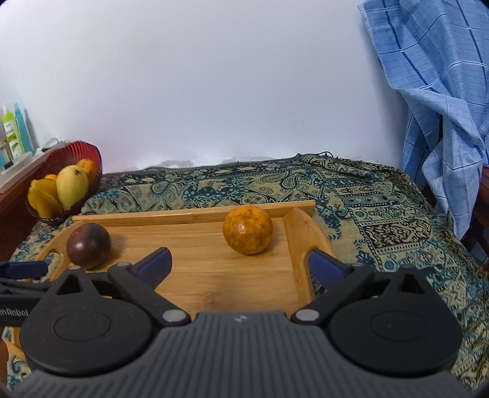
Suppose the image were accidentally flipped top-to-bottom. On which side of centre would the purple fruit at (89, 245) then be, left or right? left
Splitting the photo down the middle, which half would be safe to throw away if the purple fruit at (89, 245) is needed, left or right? right
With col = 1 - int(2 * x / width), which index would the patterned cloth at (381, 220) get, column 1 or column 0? column 0
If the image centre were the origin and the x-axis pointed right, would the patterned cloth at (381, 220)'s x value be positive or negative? positive
